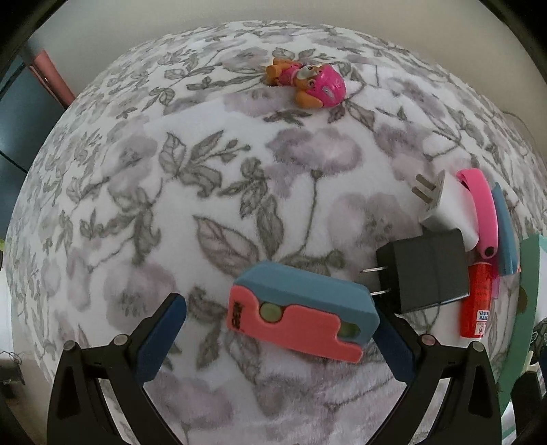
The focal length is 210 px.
The camera is separated from the point at (157, 145) by 0.152 metres.
The direct distance between the point at (157, 145) and the point at (381, 341) works out to 0.212 metres.
The straight-line distance between the point at (111, 229) and the point at (422, 196) is 0.237 metres.
Measured in 3D, the distance from the point at (188, 205) to the point at (307, 320) is 0.105 metres.
Of the point at (188, 205) and the point at (381, 341), the shallower in depth is the point at (381, 341).
